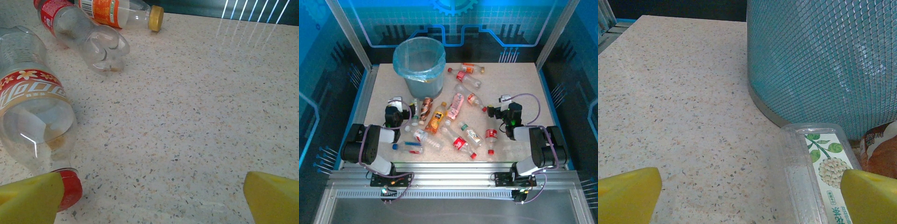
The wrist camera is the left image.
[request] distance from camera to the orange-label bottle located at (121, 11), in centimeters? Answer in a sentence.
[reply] The camera is separated from the orange-label bottle located at (121, 11) by 32.1 centimeters.
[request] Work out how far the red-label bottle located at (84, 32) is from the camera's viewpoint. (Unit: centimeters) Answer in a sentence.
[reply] From where the picture was taken, the red-label bottle located at (84, 32) is about 24.4 centimeters away.
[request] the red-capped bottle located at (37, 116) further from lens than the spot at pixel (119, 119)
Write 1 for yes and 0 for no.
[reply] 0
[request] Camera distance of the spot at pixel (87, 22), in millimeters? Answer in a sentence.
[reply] Along the camera's viewing axis, the spot at pixel (87, 22) is 252 millimeters out.
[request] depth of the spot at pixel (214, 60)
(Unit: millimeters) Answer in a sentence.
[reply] The spot at pixel (214, 60) sits 292 millimeters from the camera.
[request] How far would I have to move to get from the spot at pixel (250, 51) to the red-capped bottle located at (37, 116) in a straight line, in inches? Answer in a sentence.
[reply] The segment joining the spot at pixel (250, 51) and the red-capped bottle located at (37, 116) has a length of 13.0 inches.
